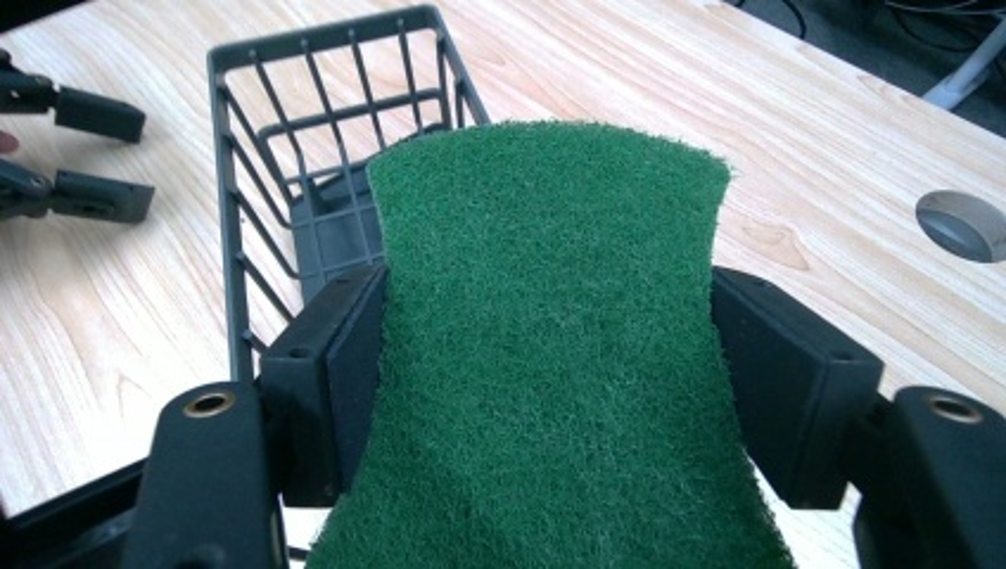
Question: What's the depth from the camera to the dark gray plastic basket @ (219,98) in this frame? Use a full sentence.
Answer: Along the camera's viewing axis, the dark gray plastic basket @ (219,98) is 188 millimeters out.

